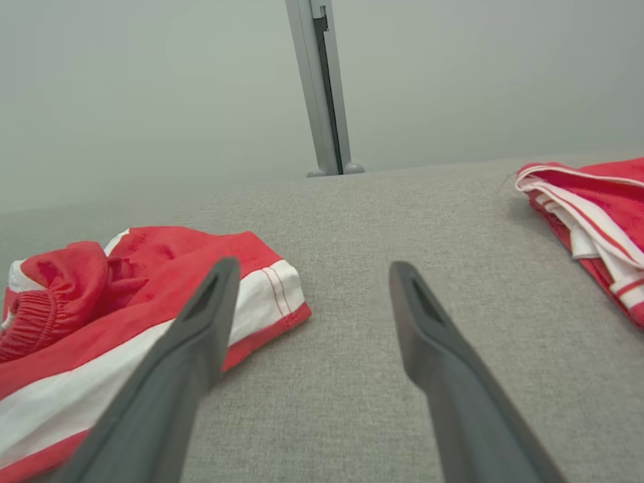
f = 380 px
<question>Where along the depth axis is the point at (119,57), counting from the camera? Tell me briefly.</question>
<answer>Relative to the camera, the point at (119,57) sits at a depth of 0.662 meters.</answer>
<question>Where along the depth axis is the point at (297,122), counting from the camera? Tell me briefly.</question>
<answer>Relative to the camera, the point at (297,122) sits at a depth of 0.683 meters.</answer>
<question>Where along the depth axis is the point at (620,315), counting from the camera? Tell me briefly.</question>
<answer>Relative to the camera, the point at (620,315) sits at a depth of 0.210 meters.</answer>
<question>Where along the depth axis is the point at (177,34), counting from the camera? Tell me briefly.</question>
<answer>Relative to the camera, the point at (177,34) sits at a depth of 0.627 meters.</answer>
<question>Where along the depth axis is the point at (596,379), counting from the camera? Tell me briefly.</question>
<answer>Relative to the camera, the point at (596,379) sits at a depth of 0.183 meters.</answer>
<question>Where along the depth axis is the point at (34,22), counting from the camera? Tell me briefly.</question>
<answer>Relative to the camera, the point at (34,22) sits at a depth of 0.649 meters.</answer>
